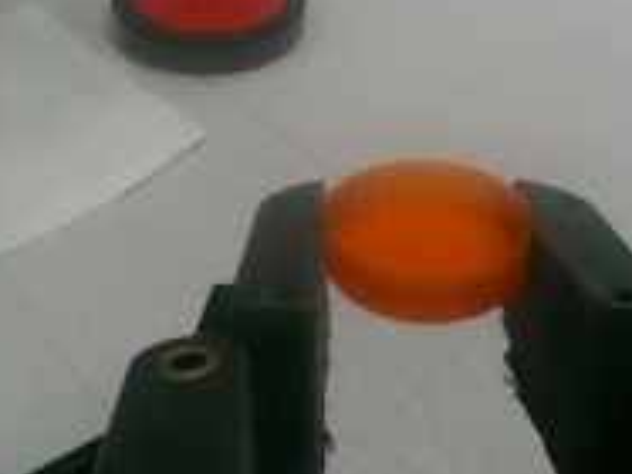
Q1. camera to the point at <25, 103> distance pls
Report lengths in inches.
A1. approximately 9.3 inches

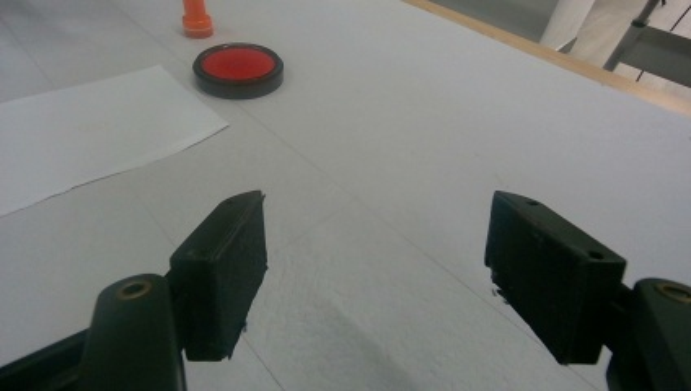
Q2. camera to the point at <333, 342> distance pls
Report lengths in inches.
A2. approximately 5.8 inches

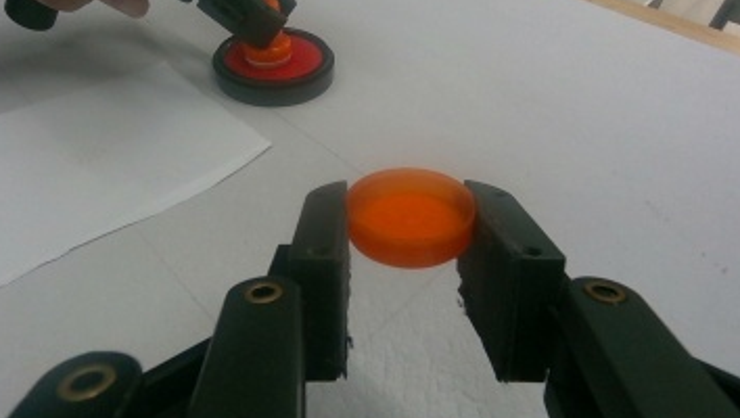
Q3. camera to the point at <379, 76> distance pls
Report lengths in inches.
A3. approximately 10.7 inches

